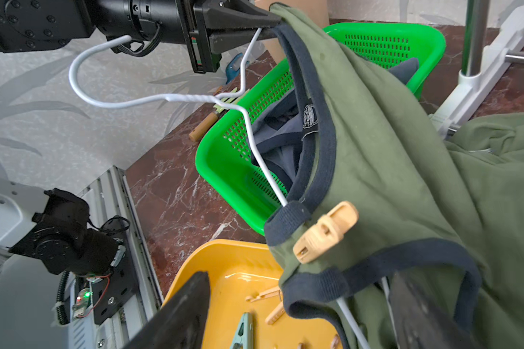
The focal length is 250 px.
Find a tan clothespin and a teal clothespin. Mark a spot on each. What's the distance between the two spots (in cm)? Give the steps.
Tan clothespin: pixel (324, 235), depth ≈ 12.4 cm
Teal clothespin: pixel (244, 332), depth ≈ 27.8 cm
Gap across the image ≈ 17.4 cm
Depth gap = 27.8 - 12.4 = 15.4 cm
Straight-line distance = √(gap across the image² + depth gap²) = √(17.4² + 15.4²) = 23.2 cm
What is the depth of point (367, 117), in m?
0.212
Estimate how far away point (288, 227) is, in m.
0.160
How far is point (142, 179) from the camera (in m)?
0.583
